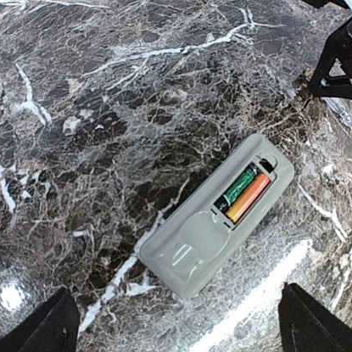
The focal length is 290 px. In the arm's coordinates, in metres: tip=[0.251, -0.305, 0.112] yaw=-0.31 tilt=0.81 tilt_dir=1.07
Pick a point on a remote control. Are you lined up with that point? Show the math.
Remote control: pixel (216, 218)
Spot straight below the gripper: (151, 282)
Error right in the image: about 0.040 m
Error up in the image: about 0.043 m
Image right, in the arm's axes = (cos(yaw), sin(yaw)) = (cos(-0.31), sin(-0.31)) = (0.952, -0.305)
Image up, in the arm's axes = (-sin(yaw), cos(yaw)) = (0.305, 0.952)
Move = error right * image right + error up * image up = 0.040 * (0.952, -0.305) + 0.043 * (0.305, 0.952) = (0.051, 0.029) m
Target = tip + move = (0.251, -0.305) + (0.051, 0.029) = (0.302, -0.276) m
Length of the move = sqrt(0.051^2 + 0.029^2) = 0.059 m
Lined up (within 0.02 m)? 0.059 >= 0.02, so no
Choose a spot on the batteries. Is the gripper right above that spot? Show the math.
Batteries: pixel (244, 193)
Spot straight below the gripper: (151, 282)
Error right in the image: about 0.063 m
Error up in the image: about 0.061 m
Image right, in the arm's axes = (cos(yaw), sin(yaw)) = (cos(-0.31), sin(-0.31)) = (0.952, -0.305)
Image up, in the arm's axes = (-sin(yaw), cos(yaw)) = (0.305, 0.952)
Move = error right * image right + error up * image up = 0.063 * (0.952, -0.305) + 0.061 * (0.305, 0.952) = (0.079, 0.039) m
Target = tip + move = (0.251, -0.305) + (0.079, 0.039) = (0.330, -0.266) m
Length of the move = sqrt(0.079^2 + 0.039^2) = 0.088 m
Lined up (within 0.02 m)? 0.088 >= 0.02, so no
